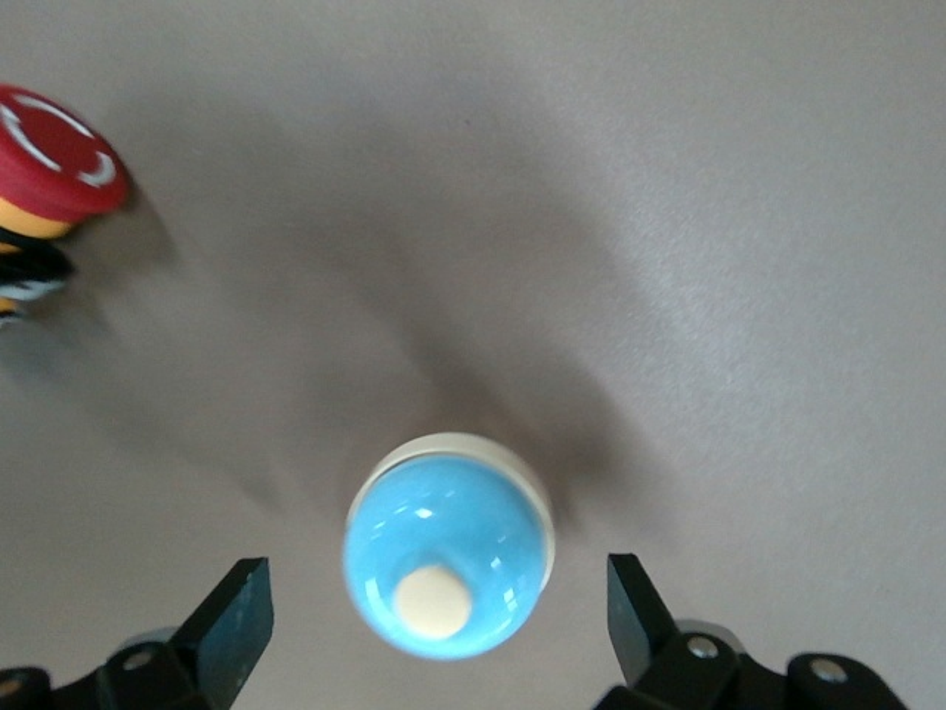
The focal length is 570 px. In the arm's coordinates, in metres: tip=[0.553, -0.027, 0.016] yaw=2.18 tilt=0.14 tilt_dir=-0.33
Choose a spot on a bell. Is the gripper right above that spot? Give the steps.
Bell: pixel (448, 546)
Going straight down, the gripper lands at: (438, 565)
Offset right in the image ≈ 0.006 m
Offset up in the image ≈ 0.017 m
Image right, in the arm's axes = (cos(yaw), sin(yaw)) = (cos(2.18), sin(2.18)) = (-0.572, 0.820)
Image up, in the arm's axes = (-sin(yaw), cos(yaw)) = (-0.820, -0.572)
Move = offset right × image right + offset up × image up = 0.006 × (-0.572, 0.820) + 0.017 × (-0.820, -0.572) = (-0.017, -0.005) m
New position = tip + move = (0.553, -0.027) + (-0.017, -0.005) = (0.536, -0.032) m
Distance to move = √((-0.017)² + (-0.005)²) = 0.018 m
Lined up (within 0.02 m)? 0.018 < 0.02, so yes
